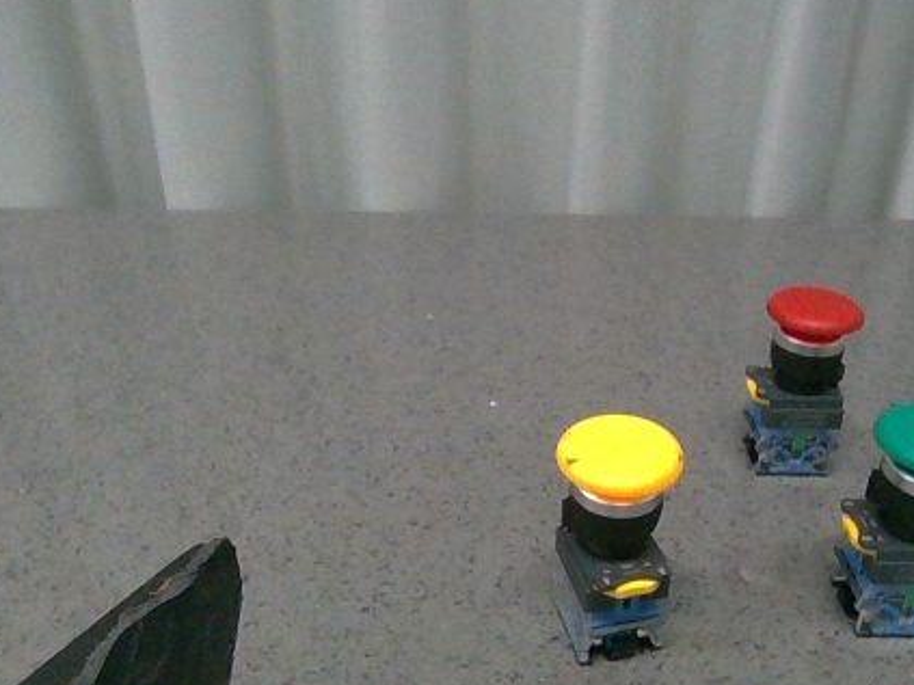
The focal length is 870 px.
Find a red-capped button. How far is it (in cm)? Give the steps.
Location: (813, 312)
Opposite edges: (770, 314), (863, 314)
Size in pixels = 863 - 770 = 93 px
True size ~ 3.6 cm
Distance = focal length * true size / size in pixels = 870 * 3.6 / 93 = 33.7 cm
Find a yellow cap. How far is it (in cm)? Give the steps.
Location: (616, 457)
Opposite edges: (556, 459), (681, 459)
Size in pixels = 681 - 556 = 125 px
True size ~ 3.7 cm
Distance = focal length * true size / size in pixels = 870 * 3.7 / 125 = 25.8 cm
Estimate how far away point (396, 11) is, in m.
0.61
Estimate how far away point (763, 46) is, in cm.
62.6
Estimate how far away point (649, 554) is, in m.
0.27
